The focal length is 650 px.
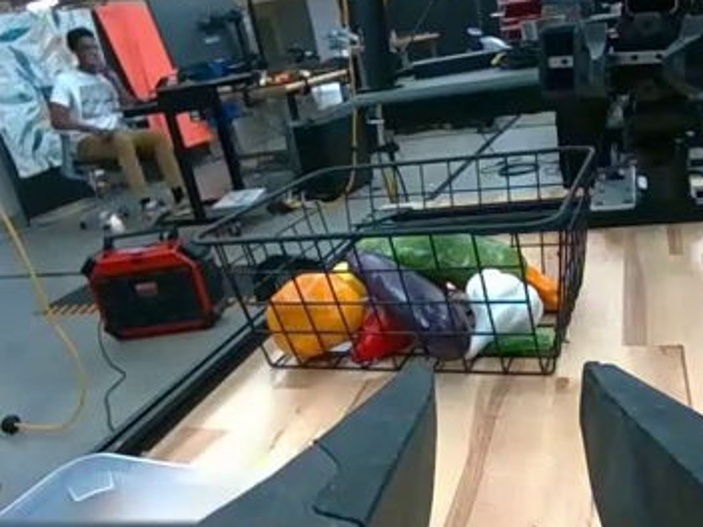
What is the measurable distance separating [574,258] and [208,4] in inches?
164.42

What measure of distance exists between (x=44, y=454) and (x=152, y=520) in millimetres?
2229

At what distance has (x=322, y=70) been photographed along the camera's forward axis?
5066 millimetres

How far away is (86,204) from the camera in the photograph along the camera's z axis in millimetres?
5598

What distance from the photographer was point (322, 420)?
0.459 metres

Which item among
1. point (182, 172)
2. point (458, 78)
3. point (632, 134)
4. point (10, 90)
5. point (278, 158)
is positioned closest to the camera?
point (632, 134)

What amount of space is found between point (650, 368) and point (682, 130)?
1.098ft

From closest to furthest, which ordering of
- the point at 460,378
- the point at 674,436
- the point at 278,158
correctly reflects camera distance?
1. the point at 674,436
2. the point at 460,378
3. the point at 278,158

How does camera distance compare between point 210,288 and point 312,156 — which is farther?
point 312,156

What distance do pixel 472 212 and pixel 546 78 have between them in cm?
28.0

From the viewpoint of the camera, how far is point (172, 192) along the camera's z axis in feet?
15.140

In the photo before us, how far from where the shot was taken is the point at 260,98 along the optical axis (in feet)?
15.526

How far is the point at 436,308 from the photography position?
1.623 ft

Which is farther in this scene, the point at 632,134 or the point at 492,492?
the point at 632,134

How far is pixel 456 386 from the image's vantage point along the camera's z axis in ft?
1.508

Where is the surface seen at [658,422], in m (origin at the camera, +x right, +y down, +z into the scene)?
(0.038, 0.020, 0.075)

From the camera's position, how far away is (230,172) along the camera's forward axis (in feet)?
15.278

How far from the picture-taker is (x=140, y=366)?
2.805 metres

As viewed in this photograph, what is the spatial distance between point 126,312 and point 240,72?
1946mm

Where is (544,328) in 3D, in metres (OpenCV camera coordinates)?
(0.156, 0.053, 0.507)

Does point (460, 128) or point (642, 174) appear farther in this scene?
point (460, 128)

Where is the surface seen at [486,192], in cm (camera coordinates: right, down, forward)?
(19.2, -10.0, 90.1)

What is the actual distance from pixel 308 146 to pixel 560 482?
11.707 ft
